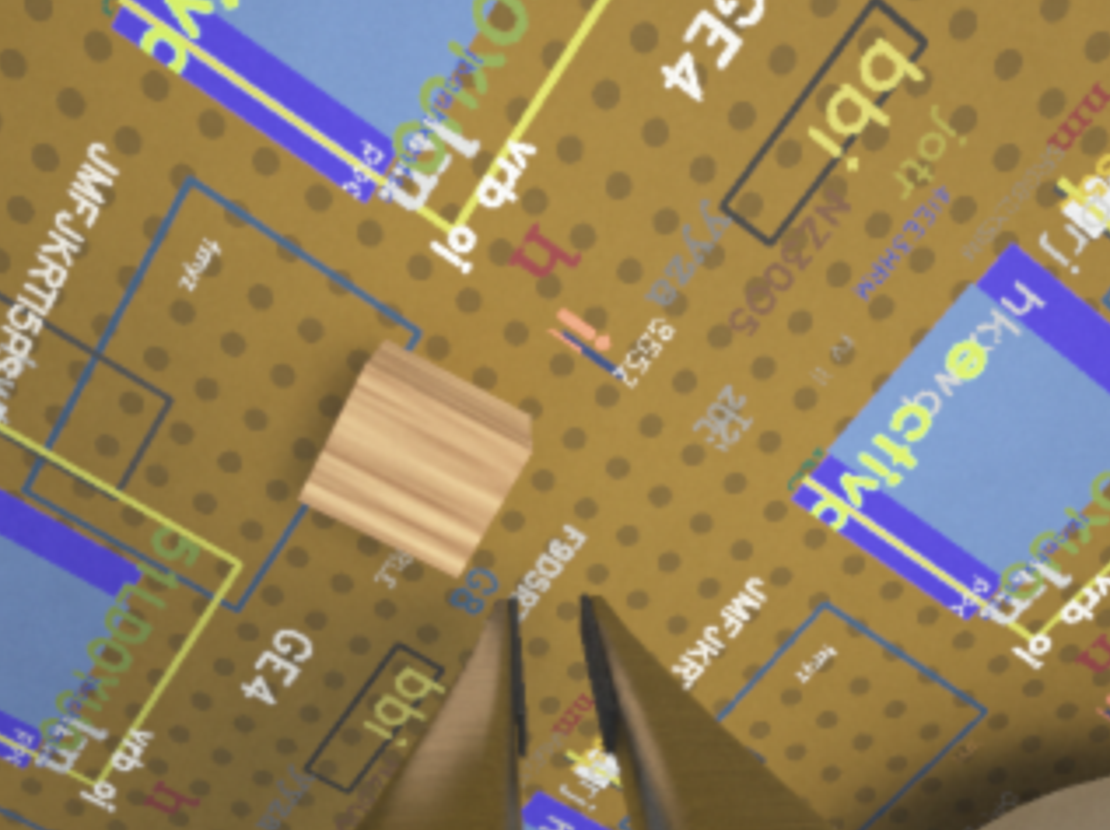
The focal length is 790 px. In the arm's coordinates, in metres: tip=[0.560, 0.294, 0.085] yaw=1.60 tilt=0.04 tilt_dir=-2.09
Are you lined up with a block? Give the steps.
Block: pixel (418, 460)
Spot straight below the gripper: (543, 541)
Error right in the picture ≈ -0.024 m
Error up in the picture ≈ 0.029 m
Picture right, in the arm's axes = (cos(yaw), sin(yaw)) = (cos(1.60), sin(1.60)) = (-0.029, 1.000)
Picture up, in the arm's axes = (-sin(yaw), cos(yaw)) = (-1.000, -0.029)
Move = error right × picture right + error up × picture up = -0.024 × (-0.029, 1.000) + 0.029 × (-1.000, -0.029) = (-0.028, -0.025) m
New position = tip + move = (0.560, 0.294) + (-0.028, -0.025) = (0.532, 0.269) m
Length of the move = √((-0.028)² + (-0.025)²) = 0.038 m
Lined up (within 0.02 m)? 0.038 ≥ 0.02, so no
